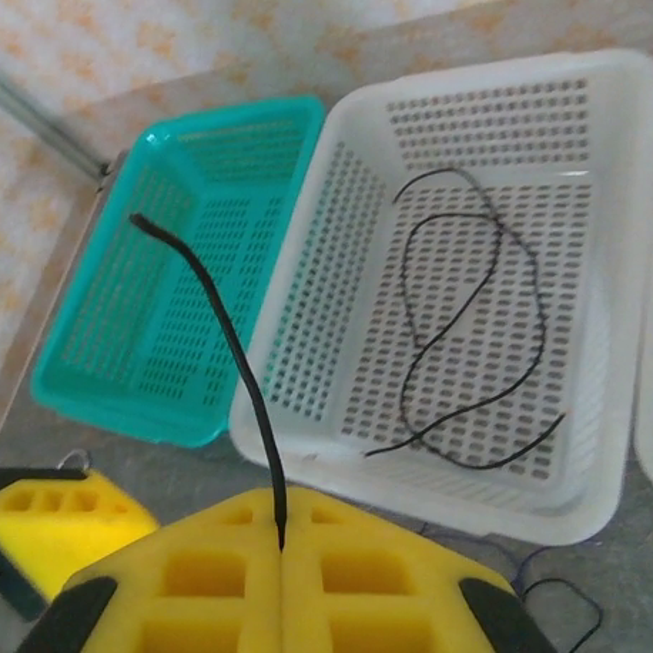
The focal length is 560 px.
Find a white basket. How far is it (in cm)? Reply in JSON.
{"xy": [555, 131], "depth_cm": 46.6}
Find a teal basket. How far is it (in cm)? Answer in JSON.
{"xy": [136, 364], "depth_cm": 64.9}
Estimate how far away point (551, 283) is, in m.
0.456
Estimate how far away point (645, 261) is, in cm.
33.3
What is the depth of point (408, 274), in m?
0.523
